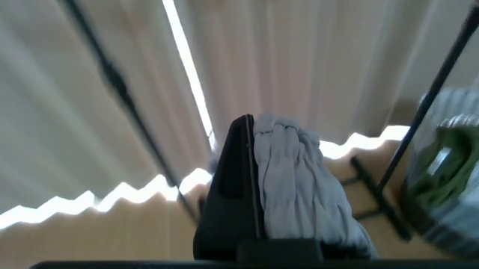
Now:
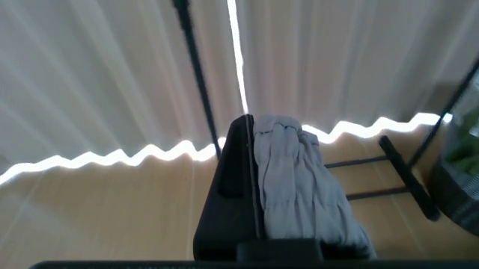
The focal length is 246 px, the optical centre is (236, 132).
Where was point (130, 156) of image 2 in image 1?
[101, 198]
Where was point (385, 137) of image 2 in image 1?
[355, 157]
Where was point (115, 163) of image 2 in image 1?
[84, 210]
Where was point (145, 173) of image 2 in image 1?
[117, 218]
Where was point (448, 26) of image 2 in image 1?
[401, 53]
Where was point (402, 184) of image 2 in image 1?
[375, 206]
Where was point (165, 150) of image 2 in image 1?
[137, 188]
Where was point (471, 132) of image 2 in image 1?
[429, 167]
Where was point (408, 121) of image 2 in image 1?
[378, 136]
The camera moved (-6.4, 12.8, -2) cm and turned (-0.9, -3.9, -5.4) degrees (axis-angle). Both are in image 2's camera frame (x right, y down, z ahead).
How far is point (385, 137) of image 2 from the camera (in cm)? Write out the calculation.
In image 1: (355, 157)
Lens distortion: small
Without the rotation = (355, 157) rotated by (0.9, 3.9, 5.4) degrees = (373, 166)
Parallax in y = 166 - 137 = 29 px
Pixels from centre = 166 - 132 = 34 px
Depth = (focal length * move down - pixels from centre * move ahead) / parallax = (246 * 12.8 - 34 * (-2)) / 29 = (3148.8 - (-68)) / 29 = 3216.8 / 29 = 110.9 cm
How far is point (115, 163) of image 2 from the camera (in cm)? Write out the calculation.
In image 1: (84, 210)
Lens distortion: small
Without the rotation = (84, 210) rotated by (0.9, 3.9, 5.4) degrees = (101, 190)
Parallax in y = 190 - 163 = 27 px
Pixels from centre = 190 - 132 = 58 px
Depth = (focal length * move down - pixels from centre * move ahead) / parallax = (246 * 12.8 - 58 * (-2)) / 27 = (3148.8 - (-116)) / 27 = 3264.8 / 27 = 120.9 cm
